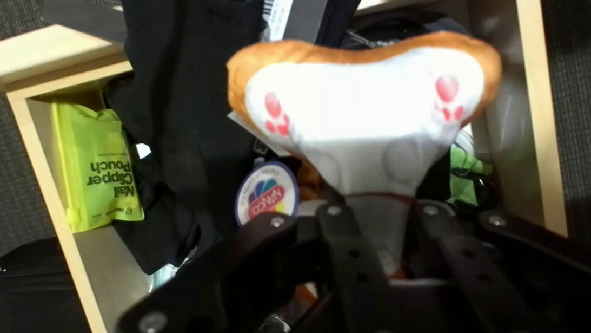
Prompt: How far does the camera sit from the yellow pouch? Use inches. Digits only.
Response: 12

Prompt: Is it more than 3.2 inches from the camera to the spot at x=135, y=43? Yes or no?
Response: Yes

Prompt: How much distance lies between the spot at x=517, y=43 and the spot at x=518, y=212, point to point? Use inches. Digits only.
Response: 4

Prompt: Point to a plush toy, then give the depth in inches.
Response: x=364, y=106, 5 inches

